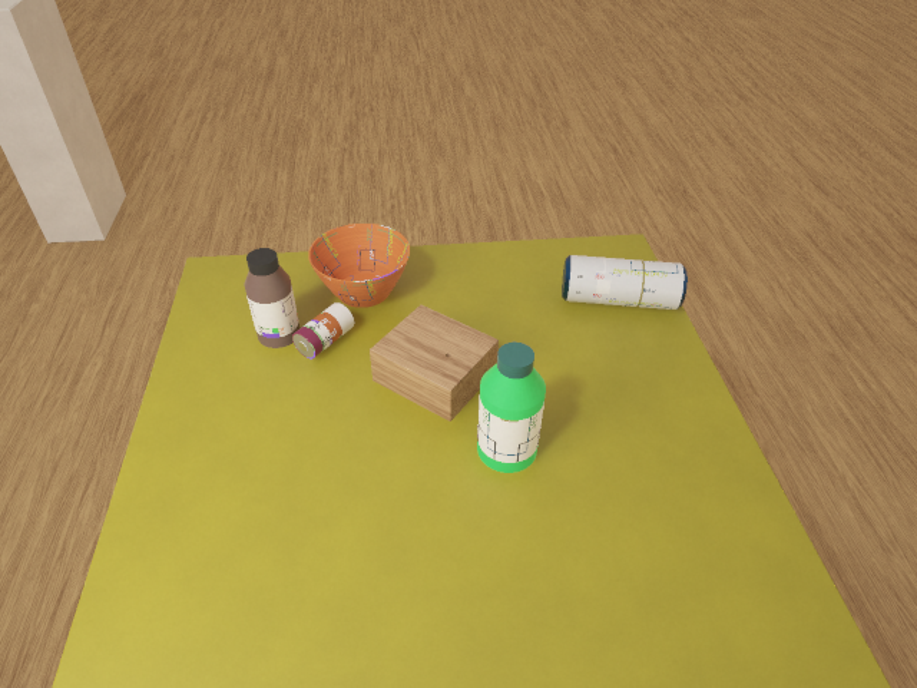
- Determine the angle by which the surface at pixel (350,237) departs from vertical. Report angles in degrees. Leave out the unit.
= 21
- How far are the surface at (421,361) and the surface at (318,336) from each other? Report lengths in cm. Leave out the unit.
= 12.3
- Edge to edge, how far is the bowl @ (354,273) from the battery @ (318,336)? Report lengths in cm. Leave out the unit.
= 1.5
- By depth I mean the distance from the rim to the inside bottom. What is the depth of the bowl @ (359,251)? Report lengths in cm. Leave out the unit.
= 5.4
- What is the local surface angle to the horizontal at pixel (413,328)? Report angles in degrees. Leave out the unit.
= 0
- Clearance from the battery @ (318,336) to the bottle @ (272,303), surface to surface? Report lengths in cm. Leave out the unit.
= 1.0
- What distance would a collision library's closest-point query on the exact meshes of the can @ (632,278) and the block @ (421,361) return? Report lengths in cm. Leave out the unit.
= 12.9
